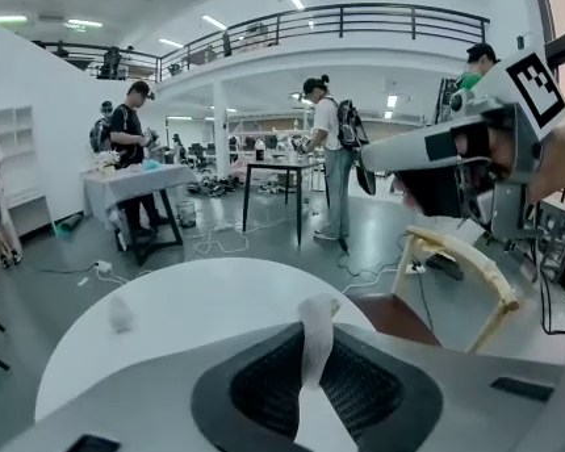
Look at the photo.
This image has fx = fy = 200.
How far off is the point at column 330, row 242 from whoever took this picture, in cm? 208.8 centimeters
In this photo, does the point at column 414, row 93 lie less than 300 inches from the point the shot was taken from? yes
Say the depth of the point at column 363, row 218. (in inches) 107.6 inches
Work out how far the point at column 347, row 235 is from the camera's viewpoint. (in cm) 220.0 centimeters
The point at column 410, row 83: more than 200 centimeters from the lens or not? yes
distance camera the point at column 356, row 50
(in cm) 277.6 centimeters
